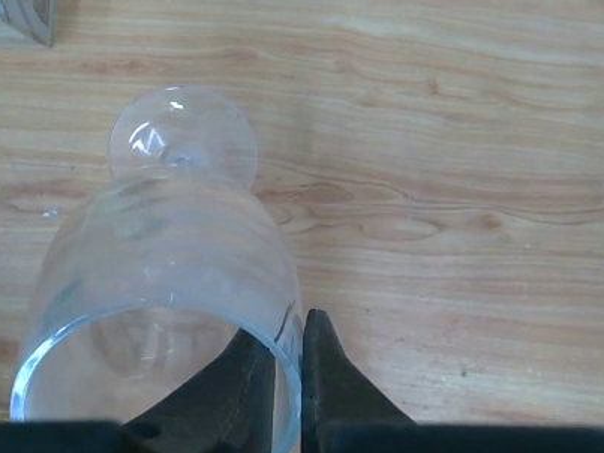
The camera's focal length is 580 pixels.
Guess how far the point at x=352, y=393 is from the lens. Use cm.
Roughly 9.0 centimeters from the viewpoint.
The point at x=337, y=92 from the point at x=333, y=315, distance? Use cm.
About 12.9 centimeters apart.
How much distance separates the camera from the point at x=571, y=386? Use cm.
The depth is 32.8 centimeters.
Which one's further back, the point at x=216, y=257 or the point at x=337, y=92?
The point at x=337, y=92, by depth.
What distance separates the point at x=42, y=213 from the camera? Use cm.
Roughly 35.1 centimeters from the viewpoint.
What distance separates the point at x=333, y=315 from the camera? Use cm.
33.8 centimeters from the camera.
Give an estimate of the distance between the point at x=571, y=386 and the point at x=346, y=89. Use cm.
I'd say 21.5 centimeters.
